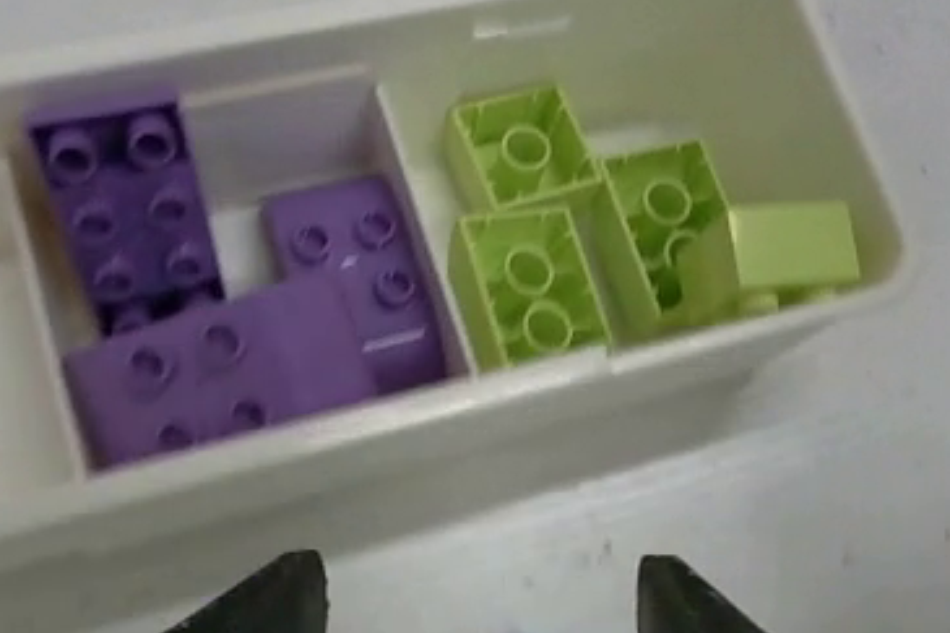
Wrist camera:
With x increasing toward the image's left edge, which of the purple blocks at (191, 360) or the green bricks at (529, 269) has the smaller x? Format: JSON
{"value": "the green bricks"}
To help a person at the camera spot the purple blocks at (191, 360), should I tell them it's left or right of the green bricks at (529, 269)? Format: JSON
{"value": "left"}
